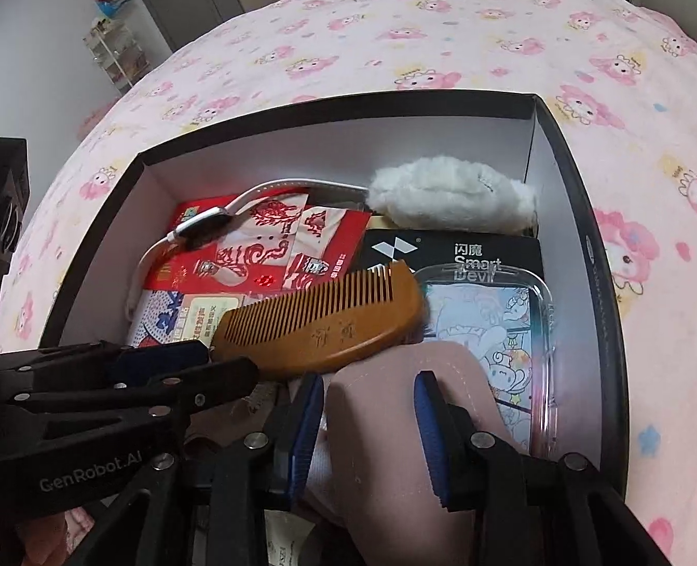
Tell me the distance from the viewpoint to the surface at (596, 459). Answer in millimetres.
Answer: 61 millimeters.
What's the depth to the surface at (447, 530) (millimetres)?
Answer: 79 millimeters.
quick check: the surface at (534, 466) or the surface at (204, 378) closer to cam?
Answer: The surface at (534, 466).
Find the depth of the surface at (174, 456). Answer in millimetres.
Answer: 66 millimeters.
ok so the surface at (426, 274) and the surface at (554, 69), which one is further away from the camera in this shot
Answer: The surface at (554, 69).
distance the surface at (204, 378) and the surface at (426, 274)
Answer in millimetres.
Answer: 111 millimeters.
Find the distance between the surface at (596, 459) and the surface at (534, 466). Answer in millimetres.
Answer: 24 millimeters.
